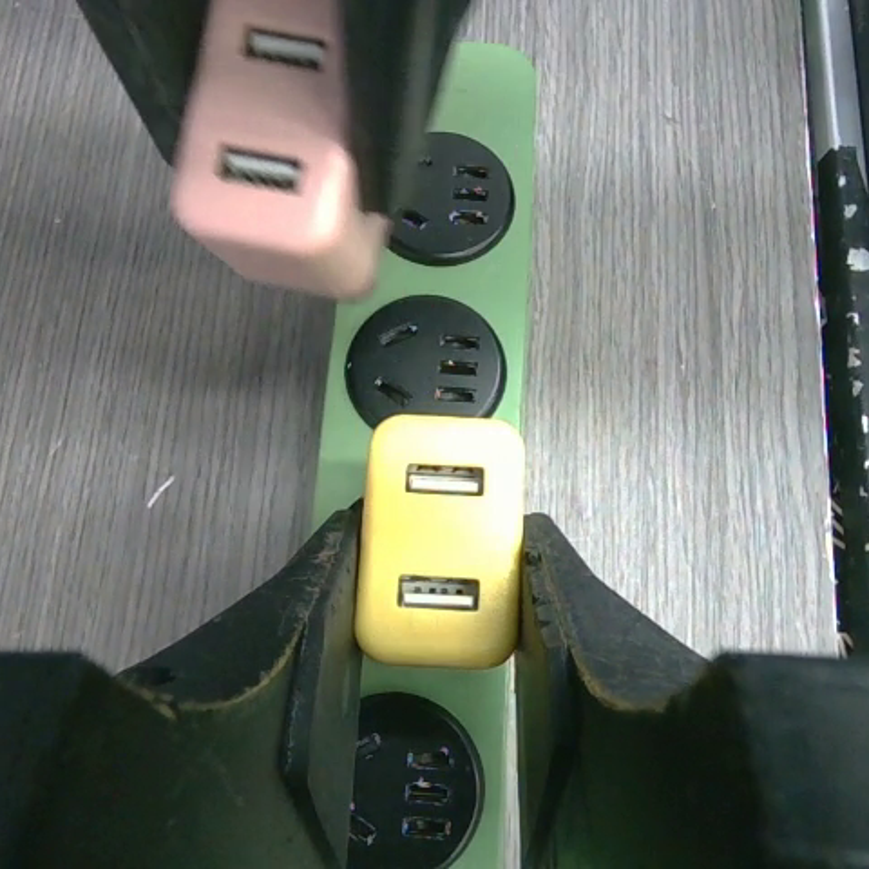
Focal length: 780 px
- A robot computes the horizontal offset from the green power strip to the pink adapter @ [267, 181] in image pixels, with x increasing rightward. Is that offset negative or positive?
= negative
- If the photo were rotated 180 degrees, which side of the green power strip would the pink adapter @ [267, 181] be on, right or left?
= right
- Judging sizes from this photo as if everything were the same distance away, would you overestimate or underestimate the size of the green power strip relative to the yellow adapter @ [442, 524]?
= underestimate
